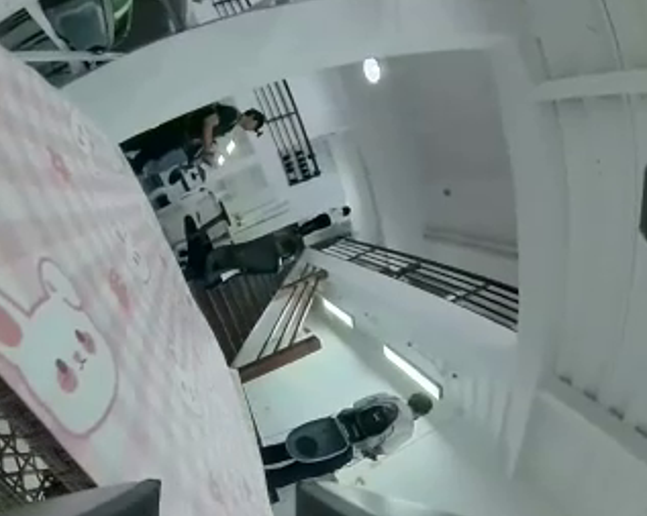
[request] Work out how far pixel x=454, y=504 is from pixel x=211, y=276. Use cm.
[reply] 314.5 cm
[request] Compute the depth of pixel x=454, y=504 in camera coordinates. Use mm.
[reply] 2448 mm
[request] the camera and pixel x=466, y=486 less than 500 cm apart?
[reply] yes
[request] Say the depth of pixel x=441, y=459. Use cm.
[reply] 291.6 cm
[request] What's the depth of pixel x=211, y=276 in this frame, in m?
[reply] 2.246 m
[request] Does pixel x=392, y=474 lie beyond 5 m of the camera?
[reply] no
